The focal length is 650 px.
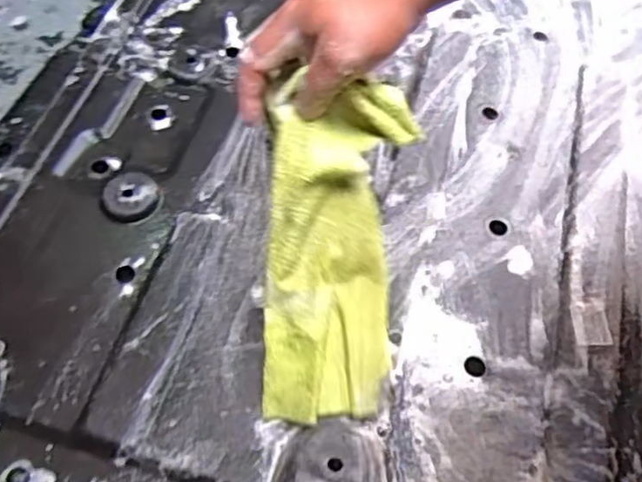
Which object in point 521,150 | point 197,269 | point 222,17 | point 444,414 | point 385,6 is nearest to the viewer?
point 385,6

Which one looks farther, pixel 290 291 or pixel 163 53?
pixel 163 53

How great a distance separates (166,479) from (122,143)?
1.124ft

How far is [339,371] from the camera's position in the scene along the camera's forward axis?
0.507 meters

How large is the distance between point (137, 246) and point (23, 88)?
1.003 ft

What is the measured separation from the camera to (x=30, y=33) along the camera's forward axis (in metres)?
0.810

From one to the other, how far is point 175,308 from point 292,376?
0.129m

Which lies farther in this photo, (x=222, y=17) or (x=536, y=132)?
(x=222, y=17)

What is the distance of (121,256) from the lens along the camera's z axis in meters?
0.603

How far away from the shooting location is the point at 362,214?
50.1 cm

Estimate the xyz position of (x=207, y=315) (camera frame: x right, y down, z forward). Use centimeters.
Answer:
(-10.0, 6.5, 57.5)

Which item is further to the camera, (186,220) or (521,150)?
(521,150)

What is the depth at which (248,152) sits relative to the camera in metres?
0.671

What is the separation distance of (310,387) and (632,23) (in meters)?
0.629

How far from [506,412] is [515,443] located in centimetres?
2.5

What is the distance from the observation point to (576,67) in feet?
2.492

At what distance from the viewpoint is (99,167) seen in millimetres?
659

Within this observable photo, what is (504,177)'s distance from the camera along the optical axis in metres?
0.668

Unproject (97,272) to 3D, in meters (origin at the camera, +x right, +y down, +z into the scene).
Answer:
(-0.204, 0.029, 0.597)

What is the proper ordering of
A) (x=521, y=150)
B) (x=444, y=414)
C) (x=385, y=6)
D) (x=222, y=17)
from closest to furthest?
1. (x=385, y=6)
2. (x=444, y=414)
3. (x=521, y=150)
4. (x=222, y=17)

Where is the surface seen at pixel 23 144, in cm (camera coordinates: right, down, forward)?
(-30.3, -9.9, 66.2)

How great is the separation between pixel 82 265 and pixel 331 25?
33.2cm

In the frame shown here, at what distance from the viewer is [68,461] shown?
1.684 ft
